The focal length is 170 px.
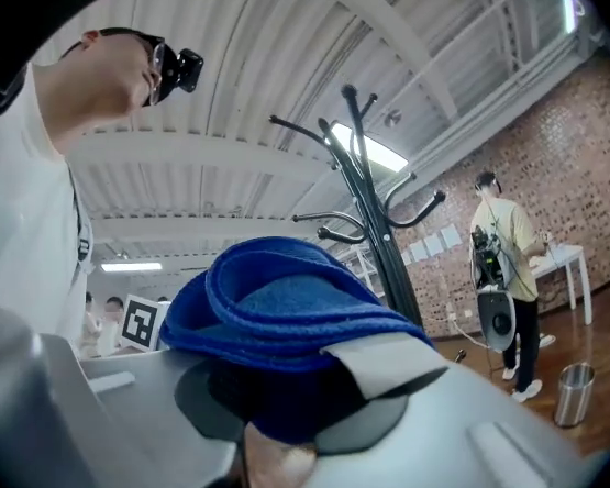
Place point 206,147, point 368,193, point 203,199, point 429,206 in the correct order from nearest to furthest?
point 429,206
point 368,193
point 206,147
point 203,199

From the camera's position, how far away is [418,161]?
1895 millimetres

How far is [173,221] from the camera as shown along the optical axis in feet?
7.190

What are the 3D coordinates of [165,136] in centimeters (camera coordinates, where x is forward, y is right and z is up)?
(109.3, -127.2, 101.2)

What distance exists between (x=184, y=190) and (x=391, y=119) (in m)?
2.460

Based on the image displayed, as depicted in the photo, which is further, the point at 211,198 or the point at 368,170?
the point at 211,198

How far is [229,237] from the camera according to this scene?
272.1 cm

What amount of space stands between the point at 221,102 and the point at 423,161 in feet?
7.935

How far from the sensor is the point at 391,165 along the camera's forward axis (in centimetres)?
163.3

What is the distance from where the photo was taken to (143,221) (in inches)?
75.37

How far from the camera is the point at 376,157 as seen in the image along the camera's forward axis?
1474 mm

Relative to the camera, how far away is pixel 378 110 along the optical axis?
4.984ft

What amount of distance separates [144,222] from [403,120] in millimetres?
3934

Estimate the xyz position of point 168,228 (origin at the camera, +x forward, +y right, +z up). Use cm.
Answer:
(212.9, -211.9, 26.7)

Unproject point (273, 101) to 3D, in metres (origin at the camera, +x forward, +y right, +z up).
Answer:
(1.232, -0.273, 1.297)

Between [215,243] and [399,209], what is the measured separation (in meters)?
3.819

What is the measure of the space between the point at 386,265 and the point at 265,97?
1.679 metres

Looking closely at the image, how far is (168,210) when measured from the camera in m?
2.047

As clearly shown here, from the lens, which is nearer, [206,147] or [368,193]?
[368,193]

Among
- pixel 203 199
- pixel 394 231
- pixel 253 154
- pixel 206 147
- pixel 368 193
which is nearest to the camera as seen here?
pixel 368 193

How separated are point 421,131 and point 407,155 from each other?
48.9cm

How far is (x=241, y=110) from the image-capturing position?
1217mm

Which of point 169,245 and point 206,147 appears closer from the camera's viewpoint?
point 206,147
